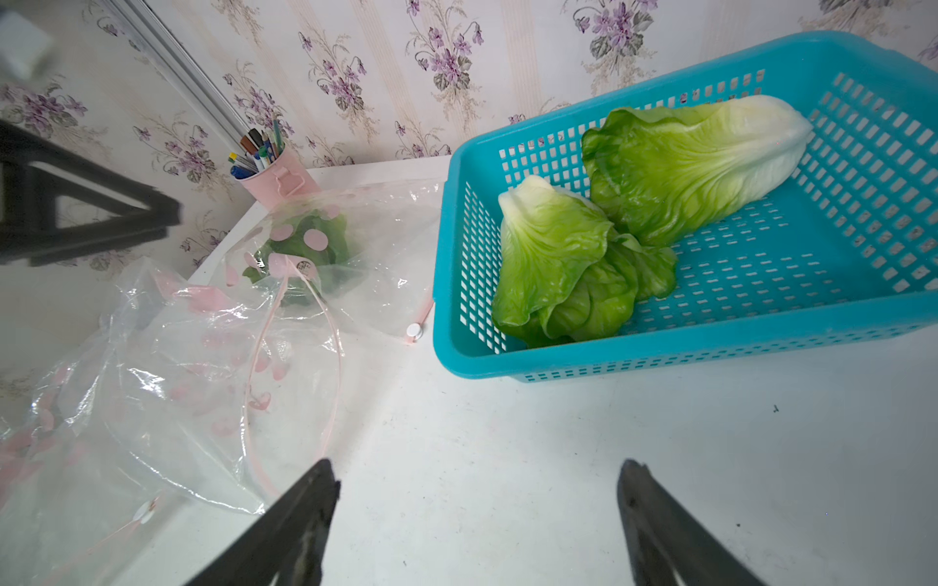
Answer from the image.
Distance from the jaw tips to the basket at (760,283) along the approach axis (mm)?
Counting only the direction the gripper points, the basket at (760,283) is ahead of the jaw tips by 192 mm.
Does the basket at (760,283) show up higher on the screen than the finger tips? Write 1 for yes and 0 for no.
1.
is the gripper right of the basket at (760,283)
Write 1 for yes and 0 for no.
0
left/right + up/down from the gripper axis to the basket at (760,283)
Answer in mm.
To line the gripper up with the basket at (760,283) in its own frame, it should move 243 mm to the right and 32 mm down.
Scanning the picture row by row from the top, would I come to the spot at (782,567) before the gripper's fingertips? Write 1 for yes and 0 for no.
0.
